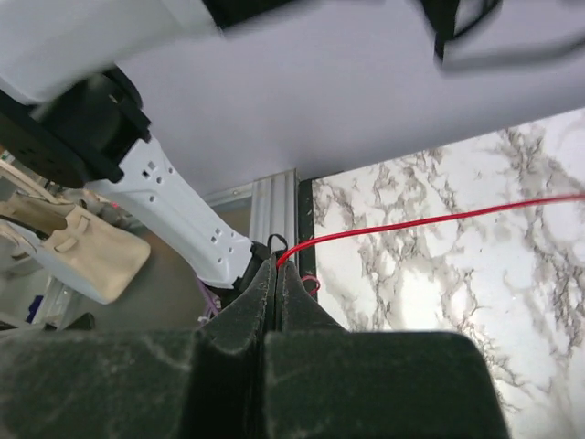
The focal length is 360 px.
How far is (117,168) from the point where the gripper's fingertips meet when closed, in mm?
211

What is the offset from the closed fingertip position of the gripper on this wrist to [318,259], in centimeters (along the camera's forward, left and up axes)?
(43.5, -4.4, -4.2)

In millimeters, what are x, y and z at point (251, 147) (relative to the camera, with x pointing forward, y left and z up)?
(683, 82, 140)

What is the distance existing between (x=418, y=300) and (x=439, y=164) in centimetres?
25.0

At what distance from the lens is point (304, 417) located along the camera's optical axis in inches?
1.16

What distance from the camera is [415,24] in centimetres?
50.4

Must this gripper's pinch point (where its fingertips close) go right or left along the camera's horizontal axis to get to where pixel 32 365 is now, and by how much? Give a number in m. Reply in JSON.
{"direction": "left", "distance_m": 0.018}

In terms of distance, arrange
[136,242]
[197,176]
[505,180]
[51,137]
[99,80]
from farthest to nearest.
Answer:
[197,176], [136,242], [505,180], [99,80], [51,137]

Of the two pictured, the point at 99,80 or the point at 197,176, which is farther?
the point at 197,176

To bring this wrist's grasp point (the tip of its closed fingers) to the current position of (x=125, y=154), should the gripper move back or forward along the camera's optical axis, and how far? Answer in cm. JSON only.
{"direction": "forward", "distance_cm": 15.4}

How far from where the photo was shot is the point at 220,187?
2.529 feet

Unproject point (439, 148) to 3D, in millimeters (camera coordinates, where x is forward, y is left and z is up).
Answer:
(626, -253, 128)

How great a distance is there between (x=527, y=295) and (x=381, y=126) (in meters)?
0.36

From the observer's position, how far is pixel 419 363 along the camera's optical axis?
0.105 ft

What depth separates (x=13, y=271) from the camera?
6.964 feet

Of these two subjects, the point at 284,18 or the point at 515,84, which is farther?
the point at 515,84

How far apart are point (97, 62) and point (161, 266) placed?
1.867 ft

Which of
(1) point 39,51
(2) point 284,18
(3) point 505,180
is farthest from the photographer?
(3) point 505,180

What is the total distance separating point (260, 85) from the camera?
1.903 feet

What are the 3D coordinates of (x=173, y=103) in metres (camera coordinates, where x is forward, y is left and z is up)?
(0.605, 0.206, 0.199)

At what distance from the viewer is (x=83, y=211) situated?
61.2cm

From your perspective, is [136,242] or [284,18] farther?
[136,242]

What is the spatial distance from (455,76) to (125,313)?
27.75 inches

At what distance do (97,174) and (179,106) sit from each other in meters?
0.36

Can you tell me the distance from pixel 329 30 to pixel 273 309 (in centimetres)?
51.4

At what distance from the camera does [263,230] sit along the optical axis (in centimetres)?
66.5

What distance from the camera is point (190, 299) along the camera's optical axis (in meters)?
0.63
